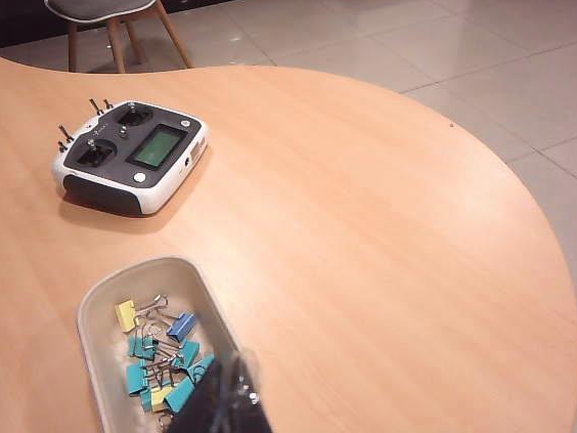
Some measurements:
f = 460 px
Relative to the gripper, the beige tray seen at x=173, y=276 is on the left.
Compared with the fingertips, the stray yellow clip seen at x=125, y=310 sits off to the side by 13 cm to the left.
The forward offset of the stray yellow clip seen at x=125, y=310 from the gripper's fingertips along the gripper's pointing direction is 25 cm.
From the look of it, the beige tray is 45 cm from the camera.
